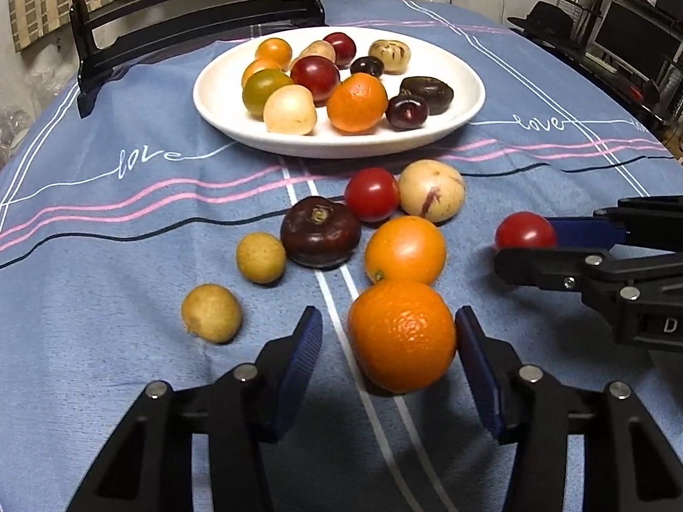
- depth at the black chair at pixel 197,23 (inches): 11.9
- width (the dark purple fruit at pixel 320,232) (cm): 4.0
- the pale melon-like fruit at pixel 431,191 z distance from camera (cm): 17.1
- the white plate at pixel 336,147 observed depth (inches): 7.0
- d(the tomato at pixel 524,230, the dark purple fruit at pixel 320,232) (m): 0.097
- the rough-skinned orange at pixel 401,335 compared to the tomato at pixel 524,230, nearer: rough-skinned orange
